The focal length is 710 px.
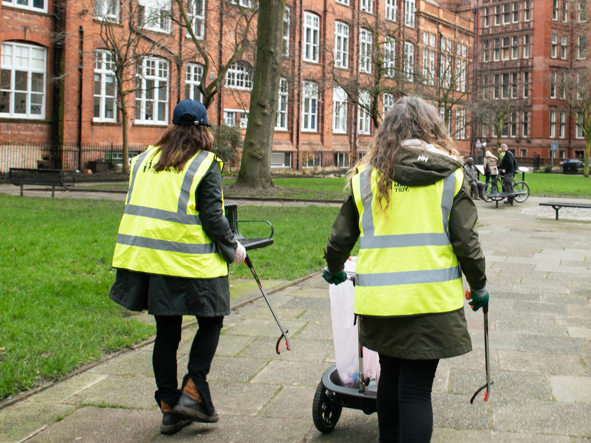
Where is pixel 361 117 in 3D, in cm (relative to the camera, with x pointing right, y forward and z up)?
(428, 4532, 676)

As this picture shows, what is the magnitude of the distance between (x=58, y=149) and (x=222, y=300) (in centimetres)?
2618

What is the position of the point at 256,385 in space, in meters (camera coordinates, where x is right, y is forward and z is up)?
(-0.25, 4.75, -1.08)

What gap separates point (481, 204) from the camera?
20.7 metres

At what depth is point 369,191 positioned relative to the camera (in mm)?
3167

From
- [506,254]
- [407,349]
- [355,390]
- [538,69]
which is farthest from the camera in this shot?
[538,69]

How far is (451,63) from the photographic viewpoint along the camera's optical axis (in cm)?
4089

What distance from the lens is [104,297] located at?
23.1 feet

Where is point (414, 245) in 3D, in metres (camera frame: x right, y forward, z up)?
(0.52, 3.07, -0.10)

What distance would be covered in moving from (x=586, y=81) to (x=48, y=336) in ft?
155

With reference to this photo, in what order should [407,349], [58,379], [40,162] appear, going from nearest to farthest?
[407,349]
[58,379]
[40,162]

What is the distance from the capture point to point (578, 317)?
21.7 feet

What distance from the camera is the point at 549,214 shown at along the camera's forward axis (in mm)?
17303

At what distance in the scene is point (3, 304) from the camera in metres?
6.45

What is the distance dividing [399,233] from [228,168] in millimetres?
27707

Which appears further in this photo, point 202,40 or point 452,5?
point 452,5

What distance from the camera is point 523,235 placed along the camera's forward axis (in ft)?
42.4

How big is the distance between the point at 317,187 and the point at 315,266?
50.5 feet

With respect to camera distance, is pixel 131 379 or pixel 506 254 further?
pixel 506 254

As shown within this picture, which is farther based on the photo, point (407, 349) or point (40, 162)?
point (40, 162)

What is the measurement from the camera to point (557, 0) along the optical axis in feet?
199

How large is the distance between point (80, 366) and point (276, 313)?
2.05m

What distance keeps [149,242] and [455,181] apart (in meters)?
1.71
